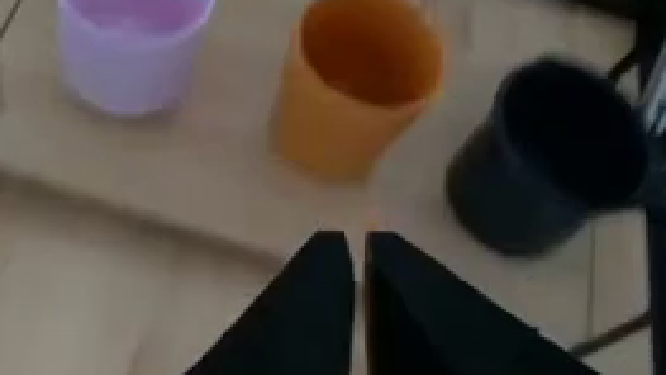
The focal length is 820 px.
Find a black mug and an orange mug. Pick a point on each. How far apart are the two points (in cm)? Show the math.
Black mug: at (517, 168), depth: about 47.4 cm
Orange mug: at (365, 64), depth: about 51.9 cm
Offset in the image plane: about 10.5 cm
Depth offset = 51.9 - 47.4 = 4.5 cm
Distance = sqrt(offset in the image plane^2 + depth offset^2) = sqrt(10.5^2 + 4.5^2) = 11.4 cm
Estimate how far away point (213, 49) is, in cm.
56.5
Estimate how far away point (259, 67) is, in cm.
56.7
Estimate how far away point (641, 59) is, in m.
0.73
